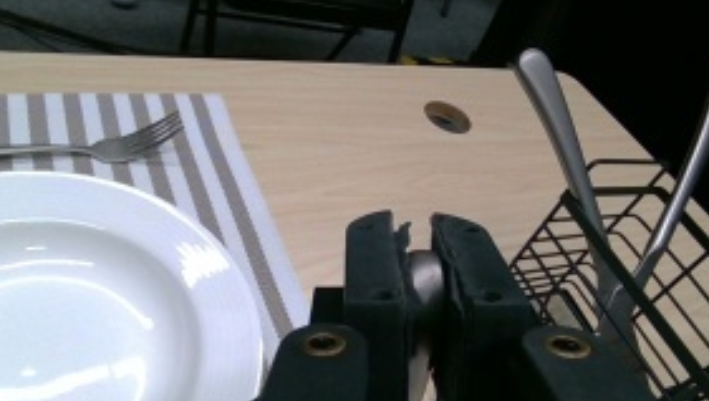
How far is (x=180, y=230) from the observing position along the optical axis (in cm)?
30.6

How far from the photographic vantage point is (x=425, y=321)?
0.297 feet

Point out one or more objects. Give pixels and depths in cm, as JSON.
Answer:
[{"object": "metal handle", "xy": [420, 291], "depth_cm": 9.2}]

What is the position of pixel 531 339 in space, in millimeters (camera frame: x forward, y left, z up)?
(71, -24, -19)

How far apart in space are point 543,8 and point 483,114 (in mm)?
1208

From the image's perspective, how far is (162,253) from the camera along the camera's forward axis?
29.8 cm

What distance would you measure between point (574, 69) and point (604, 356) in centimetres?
172.1

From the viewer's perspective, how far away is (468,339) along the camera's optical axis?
0.077 m

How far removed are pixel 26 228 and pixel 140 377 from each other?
100 millimetres

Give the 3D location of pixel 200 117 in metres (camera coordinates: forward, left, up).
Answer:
(0.429, 0.118, 0.064)

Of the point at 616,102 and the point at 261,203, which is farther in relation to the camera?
the point at 616,102

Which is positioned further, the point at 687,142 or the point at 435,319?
the point at 687,142

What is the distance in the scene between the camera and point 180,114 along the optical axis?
423 mm

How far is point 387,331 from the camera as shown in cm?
7.6

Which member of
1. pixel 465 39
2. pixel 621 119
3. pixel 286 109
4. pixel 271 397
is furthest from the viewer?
pixel 465 39

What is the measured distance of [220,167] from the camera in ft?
1.302

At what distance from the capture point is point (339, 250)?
14.76 inches

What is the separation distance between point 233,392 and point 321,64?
14.07 inches
